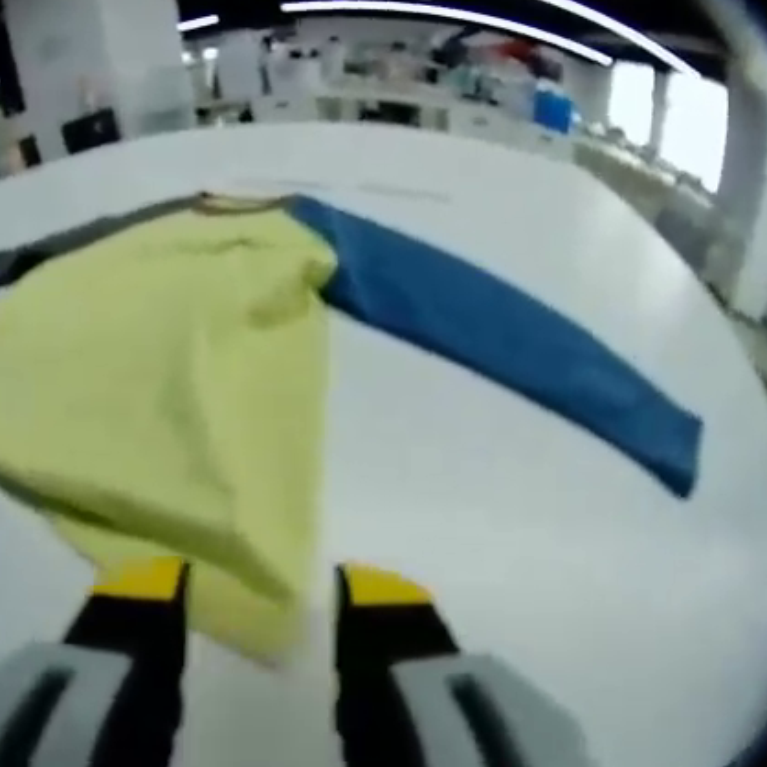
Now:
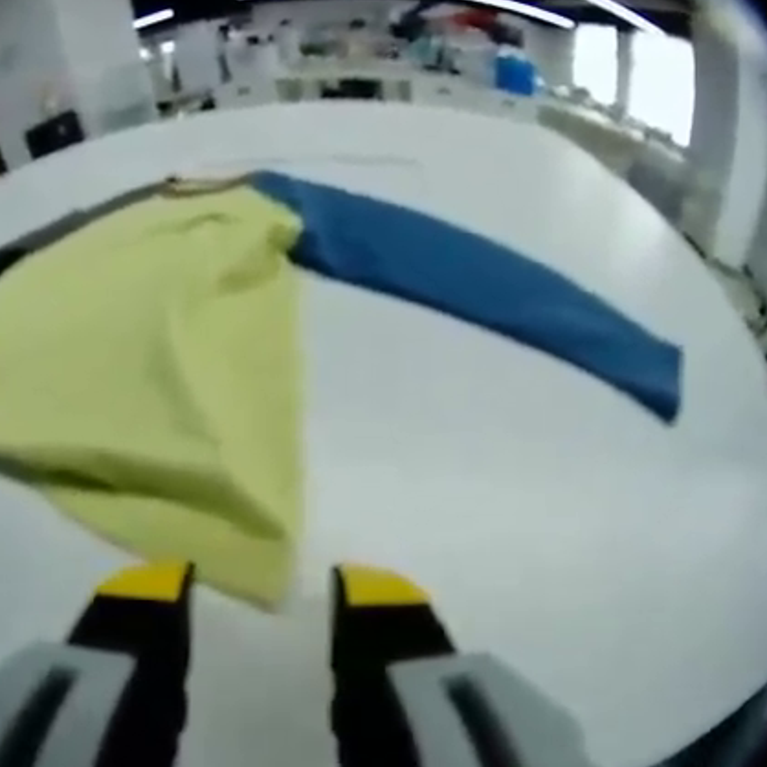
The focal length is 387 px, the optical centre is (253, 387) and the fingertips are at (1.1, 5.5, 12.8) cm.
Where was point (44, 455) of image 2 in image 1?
[50, 483]
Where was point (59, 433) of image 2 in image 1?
[68, 462]
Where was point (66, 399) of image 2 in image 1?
[79, 424]
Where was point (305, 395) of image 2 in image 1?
[324, 454]
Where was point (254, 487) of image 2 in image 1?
[264, 543]
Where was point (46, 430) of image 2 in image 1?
[56, 456]
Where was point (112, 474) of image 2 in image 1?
[118, 513]
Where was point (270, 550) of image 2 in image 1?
[277, 610]
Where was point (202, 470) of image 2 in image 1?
[212, 521]
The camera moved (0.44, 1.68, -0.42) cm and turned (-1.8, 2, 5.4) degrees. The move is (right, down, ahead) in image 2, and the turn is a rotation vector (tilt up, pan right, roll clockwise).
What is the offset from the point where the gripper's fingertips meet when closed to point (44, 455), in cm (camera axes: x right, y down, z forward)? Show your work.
Same point in image 1: (50, 483)
Lens distortion: too large to triangulate
Depth by eye: about 17.4 cm
Right of the camera: about -10.6 cm
Down from the camera: about 3.5 cm
Offset = (right, down, depth) - fingertips = (-10.6, 3.5, 17.4) - (1.1, 5.5, 12.8) = (-11.7, -2.0, 4.6) cm
Would the fingertips close on that exact spot? no
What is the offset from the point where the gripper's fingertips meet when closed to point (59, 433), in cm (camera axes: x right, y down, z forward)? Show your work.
Same point in image 1: (68, 462)
Lens distortion: too large to triangulate
Depth by eye: about 18.6 cm
Right of the camera: about -10.3 cm
Down from the camera: about 2.5 cm
Offset = (right, down, depth) - fingertips = (-10.3, 2.5, 18.6) - (1.1, 5.5, 12.8) = (-11.4, -3.0, 5.8) cm
Would the fingertips close on that exact spot? no
